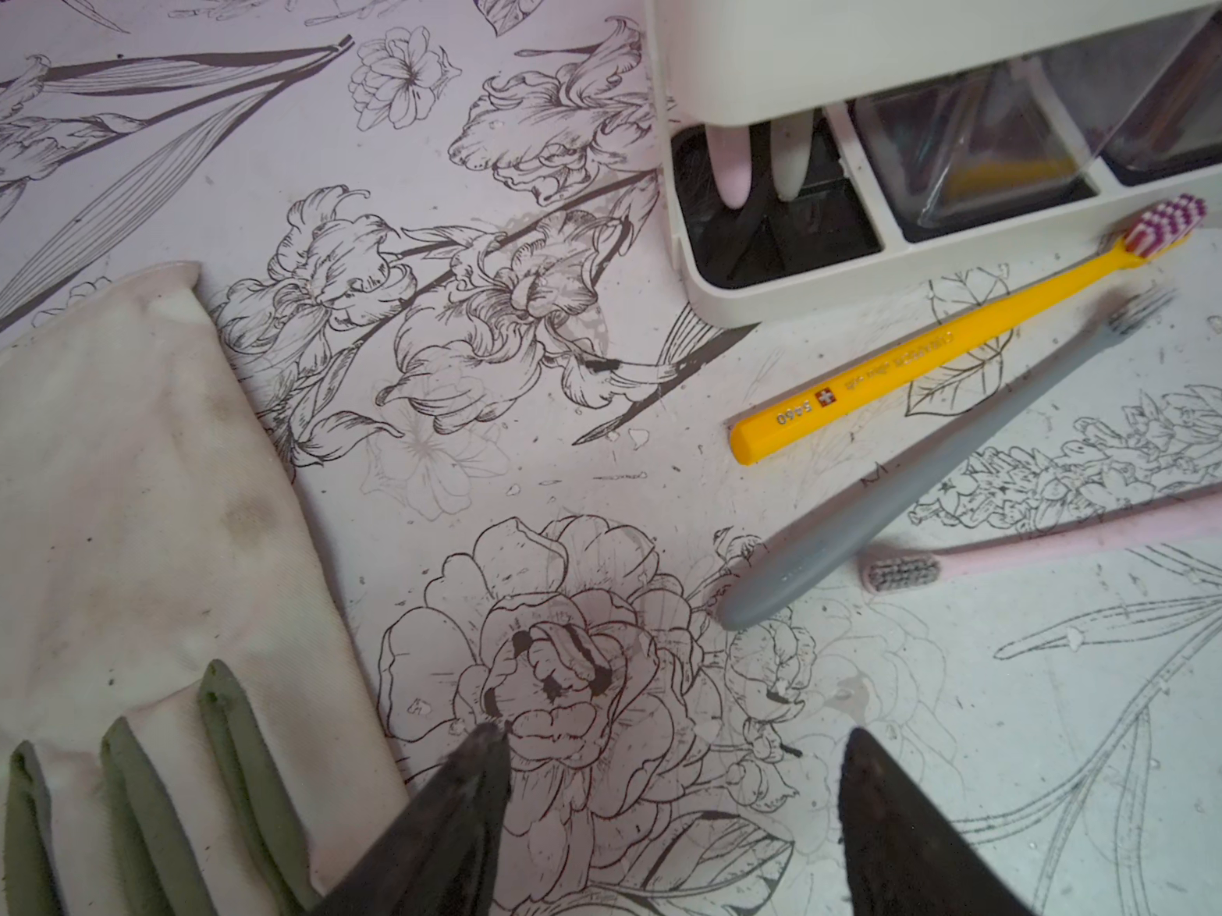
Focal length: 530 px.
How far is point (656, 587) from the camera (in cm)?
17.3
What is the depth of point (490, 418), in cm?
19.7
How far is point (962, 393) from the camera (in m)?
0.185
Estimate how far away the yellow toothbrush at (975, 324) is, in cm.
17.9
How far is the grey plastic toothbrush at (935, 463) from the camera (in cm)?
17.4
